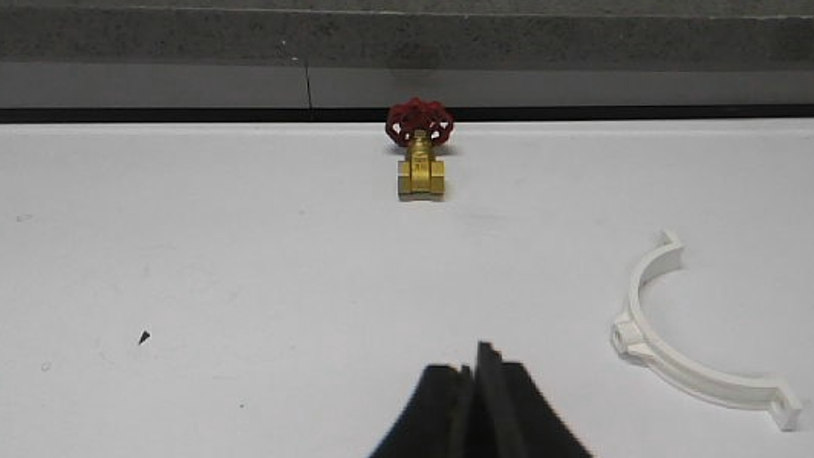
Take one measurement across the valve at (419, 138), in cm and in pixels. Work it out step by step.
Actual size ≈ 7.4 cm
Edge pixels: (419, 98), (419, 196)
Apparent size = 196 - 98 = 98 px
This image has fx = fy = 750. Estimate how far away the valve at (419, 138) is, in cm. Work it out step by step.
Distance = focal length * actual size / apparent size = 750 * 7.4 / 98 = 56.6 cm
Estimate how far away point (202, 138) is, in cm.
58.9
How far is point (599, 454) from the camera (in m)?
0.394
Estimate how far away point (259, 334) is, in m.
0.442
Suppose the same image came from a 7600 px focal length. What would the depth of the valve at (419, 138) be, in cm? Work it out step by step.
Distance = focal length * actual size / apparent size = 7600 * 7.4 / 98 = 573.9 cm
